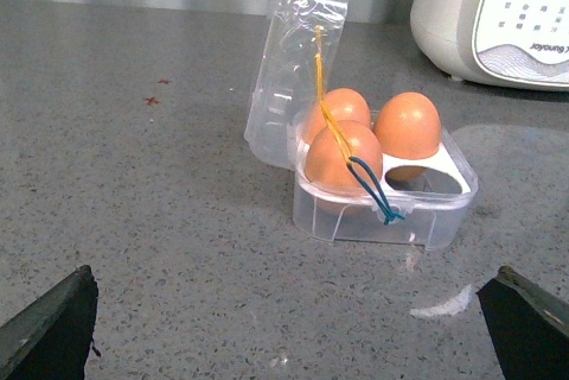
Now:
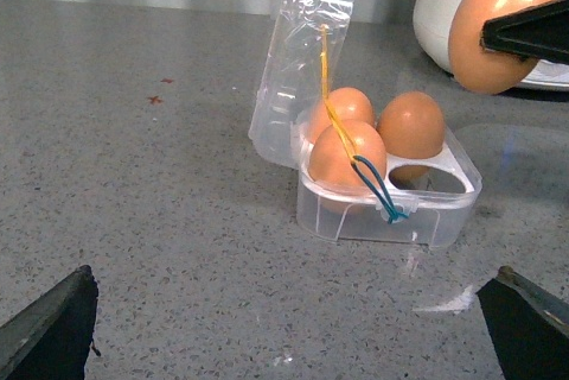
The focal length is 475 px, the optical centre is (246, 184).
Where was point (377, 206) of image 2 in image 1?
[373, 206]
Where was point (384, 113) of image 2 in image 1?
[381, 114]
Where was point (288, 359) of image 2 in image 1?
[284, 360]
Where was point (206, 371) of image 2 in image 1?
[202, 373]
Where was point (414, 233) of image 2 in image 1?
[411, 234]
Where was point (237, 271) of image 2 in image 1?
[233, 272]
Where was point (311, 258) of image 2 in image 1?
[307, 259]
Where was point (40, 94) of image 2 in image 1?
[37, 95]
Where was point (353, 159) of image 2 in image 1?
[349, 160]
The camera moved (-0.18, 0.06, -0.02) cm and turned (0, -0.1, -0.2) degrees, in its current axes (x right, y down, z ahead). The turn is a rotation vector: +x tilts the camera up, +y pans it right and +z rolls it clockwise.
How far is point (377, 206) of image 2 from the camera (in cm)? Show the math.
In image 1: (373, 206)
Lens distortion: small
With the camera's turn undone = (373, 206) rotated by (0, 0.1, 0.2) degrees = (374, 206)
Parallax in x = 374 - 377 = -3 px, too small to triangulate
Depth by eye ≈ 25.2 cm
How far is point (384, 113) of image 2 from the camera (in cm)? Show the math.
In image 1: (381, 114)
Lens distortion: small
With the camera's turn undone = (381, 114) rotated by (0, 0.1, 0.2) degrees = (382, 114)
Parallax in x = 382 - 384 = -2 px, too small to triangulate
Depth by eye ≈ 30.5 cm
